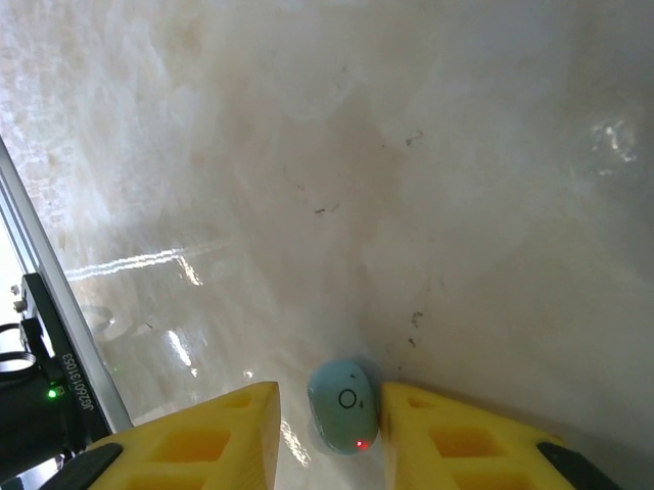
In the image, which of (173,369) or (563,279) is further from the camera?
(173,369)

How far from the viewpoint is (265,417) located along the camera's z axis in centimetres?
7.7

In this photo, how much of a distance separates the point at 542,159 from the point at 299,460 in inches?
4.27

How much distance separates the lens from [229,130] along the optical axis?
0.385ft

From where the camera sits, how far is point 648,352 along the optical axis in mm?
60

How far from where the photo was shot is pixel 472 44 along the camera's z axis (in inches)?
2.69

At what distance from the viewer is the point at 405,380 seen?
0.09 metres

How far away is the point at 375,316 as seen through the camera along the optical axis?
0.09 metres

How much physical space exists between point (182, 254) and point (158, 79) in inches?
2.44

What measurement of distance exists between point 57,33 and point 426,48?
0.660ft

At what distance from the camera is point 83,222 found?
0.709 feet

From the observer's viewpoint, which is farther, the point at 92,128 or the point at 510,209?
the point at 92,128

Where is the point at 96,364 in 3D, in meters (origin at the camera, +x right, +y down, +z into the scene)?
(-0.153, 0.077, 0.264)

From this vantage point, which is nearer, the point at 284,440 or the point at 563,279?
the point at 563,279

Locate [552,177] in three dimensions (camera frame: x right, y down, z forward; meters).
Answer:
(0.036, -0.012, 0.064)

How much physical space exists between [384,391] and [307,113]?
66mm

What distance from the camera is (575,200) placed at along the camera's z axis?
6.2 cm
